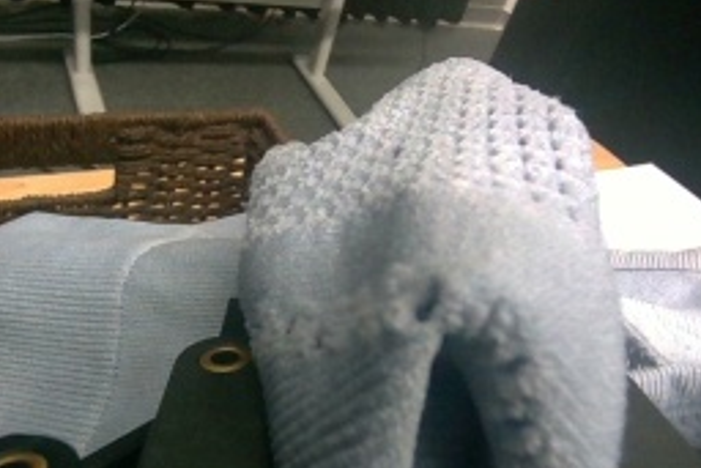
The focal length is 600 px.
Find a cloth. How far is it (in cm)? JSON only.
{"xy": [434, 316], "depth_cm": 6.0}
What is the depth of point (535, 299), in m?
0.059
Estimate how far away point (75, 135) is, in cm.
30.7
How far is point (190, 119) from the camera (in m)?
0.332
